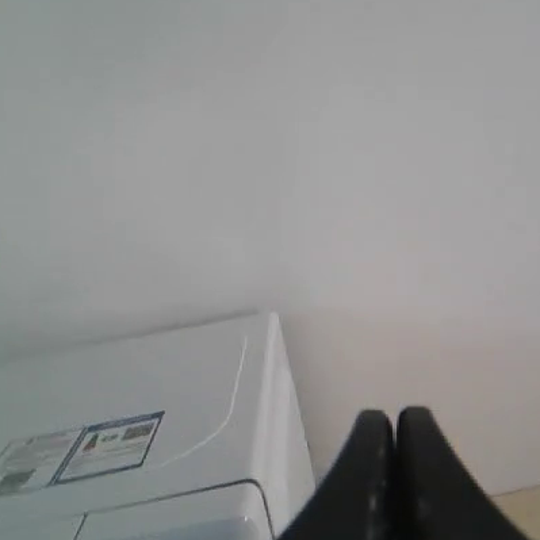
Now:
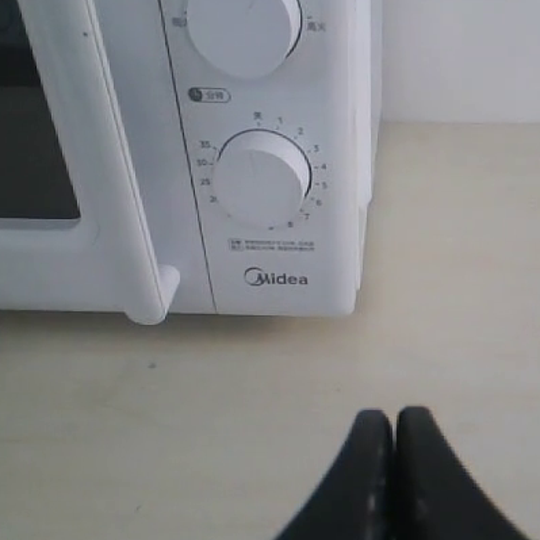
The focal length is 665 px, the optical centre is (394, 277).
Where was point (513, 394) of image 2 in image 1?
out of view
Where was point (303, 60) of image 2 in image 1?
out of view
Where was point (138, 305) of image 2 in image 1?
out of view
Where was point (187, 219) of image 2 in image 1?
out of view
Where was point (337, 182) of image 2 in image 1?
out of view
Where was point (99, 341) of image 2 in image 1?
out of view
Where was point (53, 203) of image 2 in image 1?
out of view
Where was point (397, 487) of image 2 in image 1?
on the gripper
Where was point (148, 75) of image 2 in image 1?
out of view
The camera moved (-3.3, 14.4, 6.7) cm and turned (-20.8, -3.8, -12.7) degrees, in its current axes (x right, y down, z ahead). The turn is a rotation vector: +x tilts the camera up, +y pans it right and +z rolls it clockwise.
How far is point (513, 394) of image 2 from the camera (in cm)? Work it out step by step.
Match in image 1: out of view, so can't triangulate
Depth ≈ 35.3 cm
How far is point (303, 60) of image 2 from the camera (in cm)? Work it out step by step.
Match in image 1: out of view, so can't triangulate
Depth ≈ 29.4 cm
